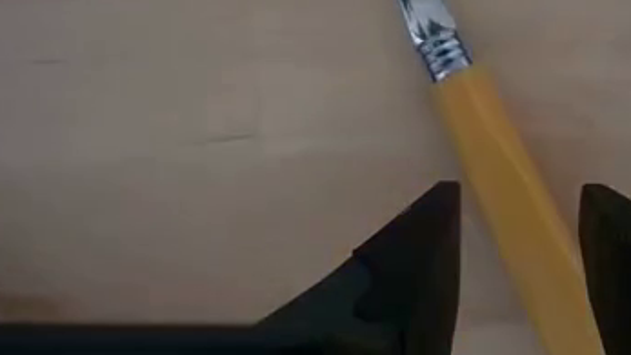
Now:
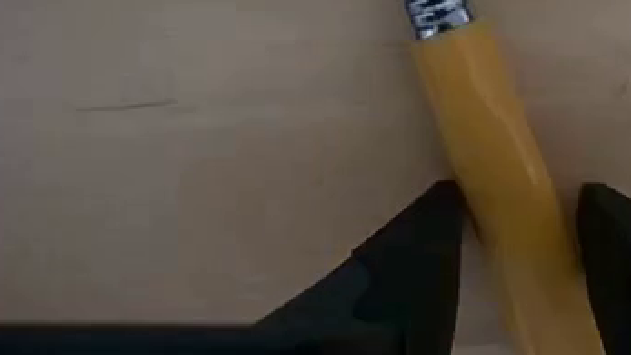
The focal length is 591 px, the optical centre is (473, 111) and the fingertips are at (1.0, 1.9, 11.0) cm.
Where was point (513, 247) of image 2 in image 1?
[518, 247]
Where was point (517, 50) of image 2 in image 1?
[515, 94]
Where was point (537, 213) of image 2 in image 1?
[538, 217]
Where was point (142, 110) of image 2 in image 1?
[236, 142]
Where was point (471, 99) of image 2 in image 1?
[478, 129]
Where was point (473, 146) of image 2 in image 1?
[481, 164]
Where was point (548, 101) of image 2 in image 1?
[541, 130]
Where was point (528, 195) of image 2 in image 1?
[529, 202]
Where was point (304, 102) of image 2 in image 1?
[355, 135]
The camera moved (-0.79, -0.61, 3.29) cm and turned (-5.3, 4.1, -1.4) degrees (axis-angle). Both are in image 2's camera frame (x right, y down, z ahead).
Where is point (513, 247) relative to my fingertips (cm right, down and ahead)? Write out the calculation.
Same point in image 1: (518, 247)
Lens distortion: small
Corrected for the turn = (518, 247) rotated by (5.3, -4.1, 1.4) degrees = (473, 191)
Disparity in y = 191 − 247 = -56 px
Pixels from centre = 191 − 111 = 80 px
Depth = (focal length × move down − pixels from centre × move ahead) ÷ disparity = (591 × (-0.61) − 80 × 3.29) ÷ (-56) = (-360.51 − 263.2) ÷ (-56) = -623.71 ÷ (-56) = 11.1 cm
Right of the camera = (x − centre x) × depth ÷ focal length = (513 − 473) × 11.1 ÷ 591 = 0.8 cm
Down from the camera = (y − centre y) × depth ÷ focal length = (247 − 111) × 11.1 ÷ 591 = 2.6 cm
From the fingertips = (right, down, depth) − fingertips = (0.8, 2.6, 11.1) − (1.0, 1.9, 11.0) = (-0.2, 0.7, 0.1) cm
Is that point where the fingertips would close? yes
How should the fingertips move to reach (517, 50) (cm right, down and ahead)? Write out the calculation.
Same point in image 1: (515, 94)
Lens distortion: small
Corrected for the turn = (515, 94) rotated by (5.3, -4.1, 1.4) degrees = (474, 40)
Disparity in x = 474 − 517 = -43 px
Pixels from centre = 474 − 473 = 1 px
Depth = (focal length × move right − pixels from centre × move ahead) ÷ disparity = (591 × (-0.79) − 1 × 3.29) ÷ (-43) = (-466.89 − 3.29) ÷ (-43) = -470.18 ÷ (-43) = 10.9 cm
Right of the camera = (x − centre x) × depth ÷ focal length = (517 − 473) × 10.9 ÷ 591 = 0.8 cm
Down from the camera = (y − centre y) × depth ÷ focal length = (50 − 111) × 10.9 ÷ 591 = -1.1 cm
From the fingertips = (right, down, depth) − fingertips = (0.8, -1.1, 10.9) − (1.0, 1.9, 11.0) = (-0.2, -3.0, -0.1) cm
Is that point where the fingertips would close? no
